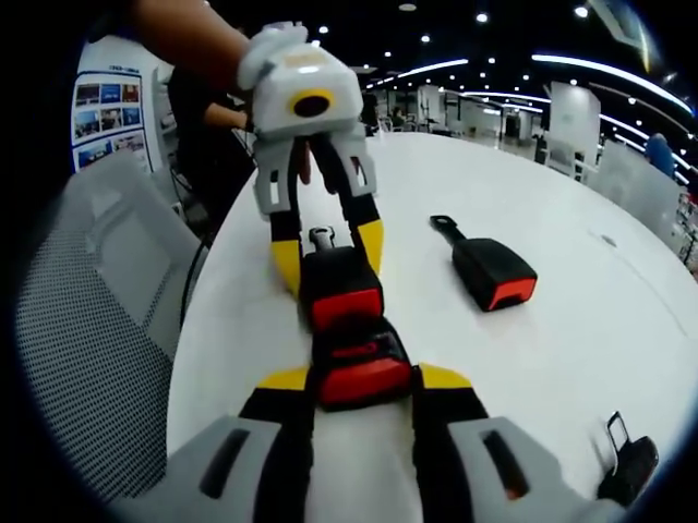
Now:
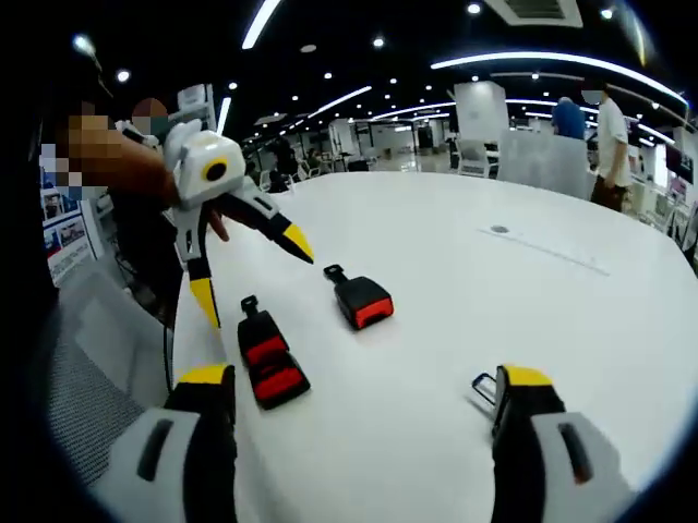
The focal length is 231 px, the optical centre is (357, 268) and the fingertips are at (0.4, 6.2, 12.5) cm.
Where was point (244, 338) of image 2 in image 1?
[314, 281]
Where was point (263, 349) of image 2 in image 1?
[343, 305]
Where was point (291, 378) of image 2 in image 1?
[390, 376]
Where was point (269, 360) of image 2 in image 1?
[352, 328]
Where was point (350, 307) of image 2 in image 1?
[490, 279]
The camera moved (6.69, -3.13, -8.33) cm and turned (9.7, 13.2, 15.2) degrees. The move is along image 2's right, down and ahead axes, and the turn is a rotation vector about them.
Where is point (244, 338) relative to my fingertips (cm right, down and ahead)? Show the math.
Match in image 1: (314, 281)
Lens distortion: too large to triangulate
Estimated depth ≈ 21.8 cm
Right of the camera ≈ -12.0 cm
Down from the camera ≈ 7.5 cm
Offset = (right, down, depth) - fingertips = (-12.0, 7.5, 21.8) - (0.4, 6.2, 12.5) = (-12.4, 1.3, 9.3) cm
Between the fingers? no
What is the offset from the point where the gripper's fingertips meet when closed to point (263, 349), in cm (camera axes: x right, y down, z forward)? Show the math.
Match in image 1: (343, 305)
Lens distortion: too large to triangulate
Estimated depth ≈ 20.9 cm
Right of the camera ≈ -9.4 cm
Down from the camera ≈ 8.2 cm
Offset = (right, down, depth) - fingertips = (-9.4, 8.2, 20.9) - (0.4, 6.2, 12.5) = (-9.8, 2.0, 8.4) cm
Between the fingers? no
